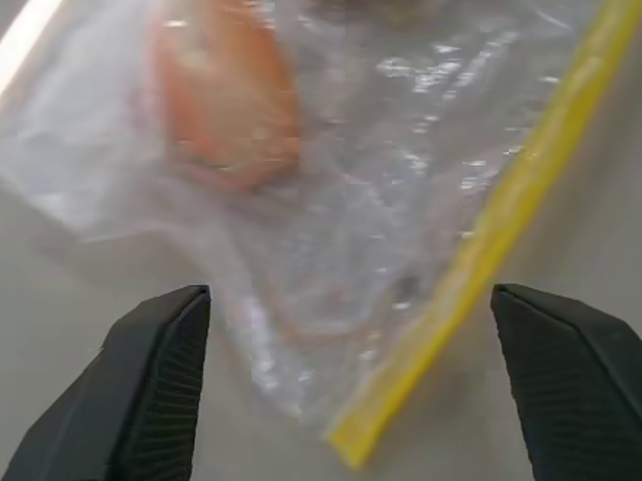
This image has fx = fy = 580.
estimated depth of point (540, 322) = 8.6 cm
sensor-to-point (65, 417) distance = 6.2 cm
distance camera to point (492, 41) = 16.7 cm
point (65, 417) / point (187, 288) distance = 3.5 cm
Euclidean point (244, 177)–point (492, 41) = 8.0 cm
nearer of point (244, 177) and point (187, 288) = point (187, 288)
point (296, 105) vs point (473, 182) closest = point (473, 182)
